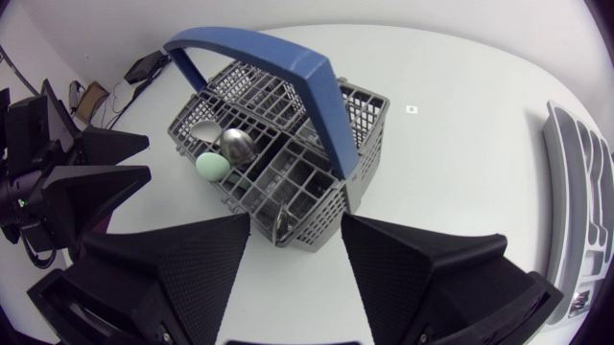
The real width of the metal spoon located at (236,144) is roughly 3 centimetres.
The metal spoon located at (236,144) is at a depth of 17 centimetres.
